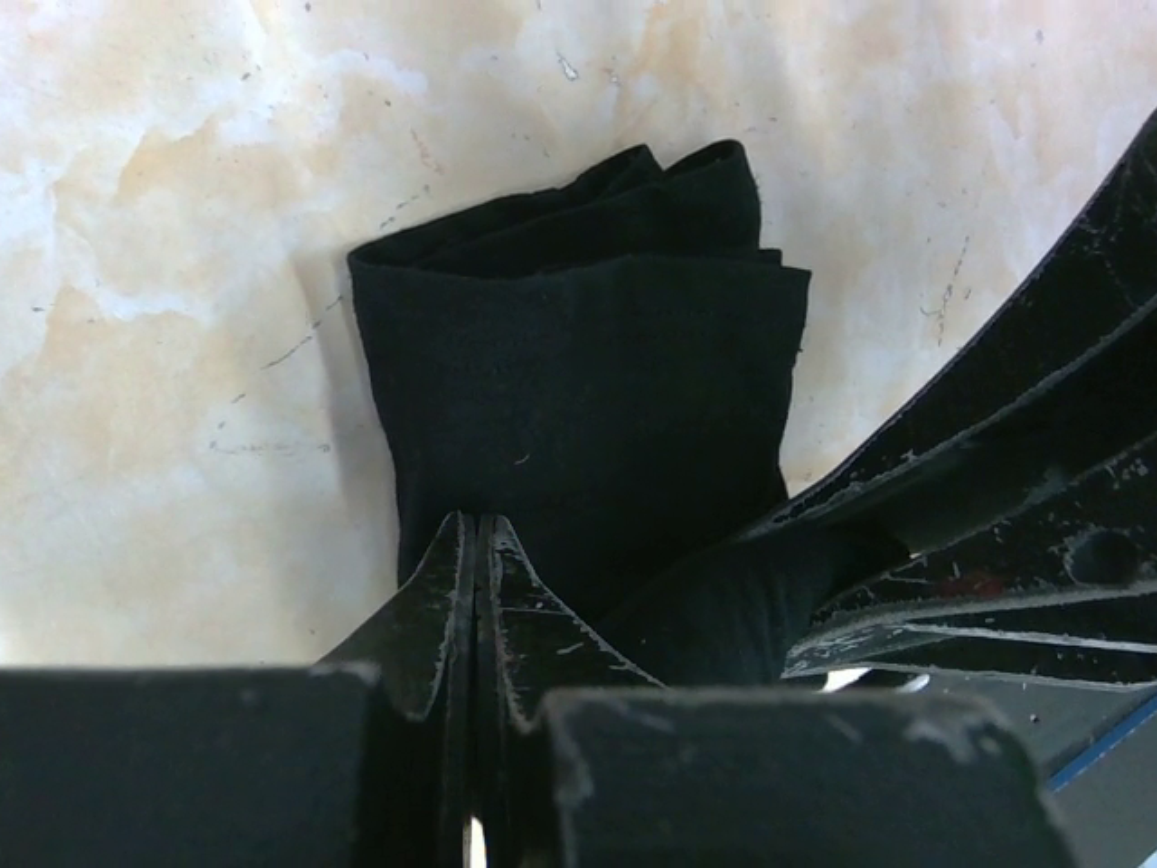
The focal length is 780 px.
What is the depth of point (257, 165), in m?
0.15
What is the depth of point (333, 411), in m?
0.16
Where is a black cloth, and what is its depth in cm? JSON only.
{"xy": [579, 311], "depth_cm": 15.1}
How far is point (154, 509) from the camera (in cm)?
14.7
